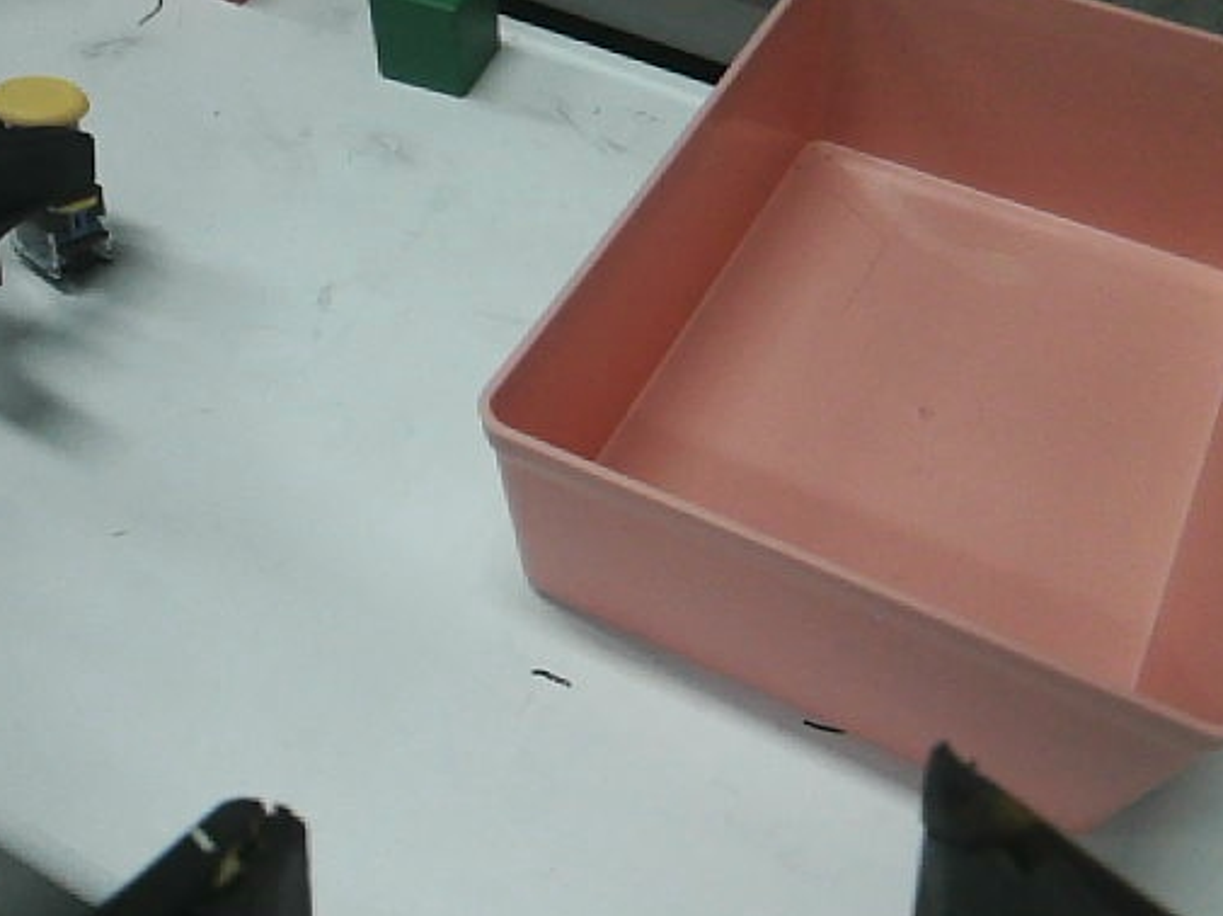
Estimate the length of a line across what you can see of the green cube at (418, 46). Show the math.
Real size ≈ 6.2 cm
Endpoints: (376, 46), (497, 46)
Size in pixels = 497 - 376 = 121 px
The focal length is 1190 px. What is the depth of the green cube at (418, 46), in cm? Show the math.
Depth = focal length × real size / size in pixels = 1190 × 6.2 / 121 = 61.0 cm
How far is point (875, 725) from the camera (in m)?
0.40
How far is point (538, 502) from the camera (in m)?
0.39
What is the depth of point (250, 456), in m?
0.49
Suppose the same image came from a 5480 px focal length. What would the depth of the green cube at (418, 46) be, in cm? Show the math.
Depth = focal length × real size / size in pixels = 5480 × 6.2 / 121 = 280.8 cm
